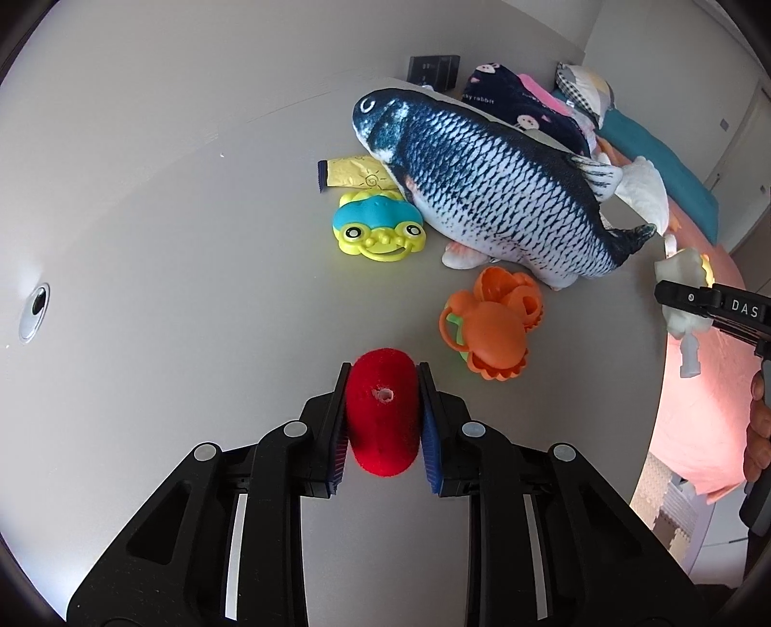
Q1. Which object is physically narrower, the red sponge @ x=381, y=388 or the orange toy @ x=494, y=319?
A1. the red sponge

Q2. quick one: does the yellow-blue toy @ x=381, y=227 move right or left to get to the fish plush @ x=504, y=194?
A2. right

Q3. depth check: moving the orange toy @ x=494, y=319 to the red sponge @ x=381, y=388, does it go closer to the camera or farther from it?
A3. closer

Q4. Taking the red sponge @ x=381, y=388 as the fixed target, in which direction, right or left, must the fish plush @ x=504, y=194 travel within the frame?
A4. left

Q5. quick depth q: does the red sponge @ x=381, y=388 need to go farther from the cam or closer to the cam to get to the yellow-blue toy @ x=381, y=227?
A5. farther

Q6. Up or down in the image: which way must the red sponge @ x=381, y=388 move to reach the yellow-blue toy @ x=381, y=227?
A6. up

